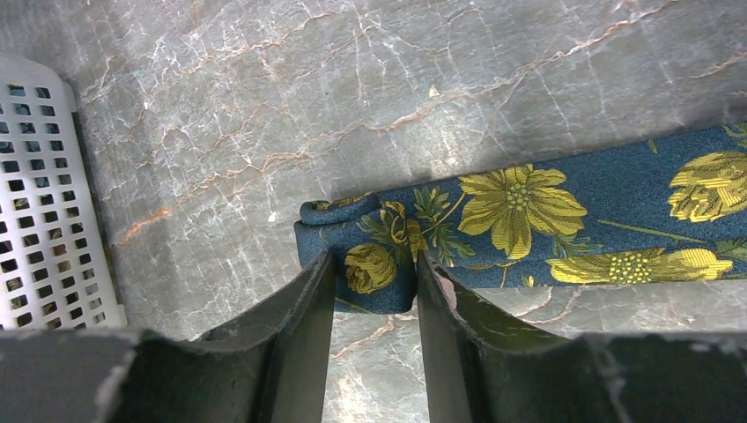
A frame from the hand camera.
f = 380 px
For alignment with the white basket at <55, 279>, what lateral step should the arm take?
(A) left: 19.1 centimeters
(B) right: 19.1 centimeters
A

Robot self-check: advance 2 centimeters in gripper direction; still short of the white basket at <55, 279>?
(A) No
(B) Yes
B

